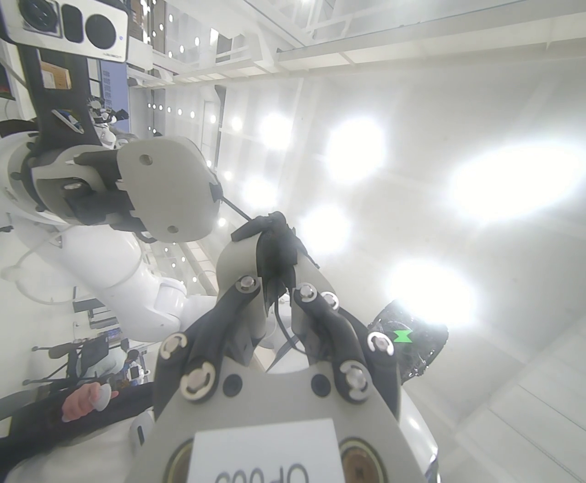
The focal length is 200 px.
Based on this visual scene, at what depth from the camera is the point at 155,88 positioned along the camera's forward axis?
6.27 metres

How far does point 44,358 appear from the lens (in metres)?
2.85

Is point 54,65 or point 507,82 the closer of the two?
point 54,65

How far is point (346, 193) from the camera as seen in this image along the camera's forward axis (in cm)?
440.6

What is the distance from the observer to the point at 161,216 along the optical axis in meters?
0.12

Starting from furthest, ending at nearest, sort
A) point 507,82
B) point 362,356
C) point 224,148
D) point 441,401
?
point 224,148, point 441,401, point 507,82, point 362,356

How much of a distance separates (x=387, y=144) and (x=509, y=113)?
1.66 meters

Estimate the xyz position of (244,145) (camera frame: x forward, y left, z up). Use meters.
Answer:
(5.388, 0.979, 2.502)

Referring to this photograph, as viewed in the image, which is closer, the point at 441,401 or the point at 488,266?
the point at 488,266

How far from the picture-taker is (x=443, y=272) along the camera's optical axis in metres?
3.95

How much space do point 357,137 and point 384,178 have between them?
1011 mm

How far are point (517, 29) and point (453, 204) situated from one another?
238.5 centimetres

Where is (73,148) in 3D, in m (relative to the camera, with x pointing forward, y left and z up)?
(0.149, 0.152, 0.066)

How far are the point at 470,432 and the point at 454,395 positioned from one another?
2.386 ft

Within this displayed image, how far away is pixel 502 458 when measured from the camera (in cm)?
381.6

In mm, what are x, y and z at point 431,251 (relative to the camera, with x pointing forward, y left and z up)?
(3961, -2913, -222)

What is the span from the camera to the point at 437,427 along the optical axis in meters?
4.38

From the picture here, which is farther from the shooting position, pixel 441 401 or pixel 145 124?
pixel 145 124

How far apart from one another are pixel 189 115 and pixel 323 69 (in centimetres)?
400.9

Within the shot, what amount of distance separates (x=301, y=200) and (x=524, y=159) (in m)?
3.70

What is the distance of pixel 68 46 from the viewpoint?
12.1cm

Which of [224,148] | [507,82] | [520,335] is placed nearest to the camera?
[507,82]

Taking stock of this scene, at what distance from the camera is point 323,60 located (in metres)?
4.35
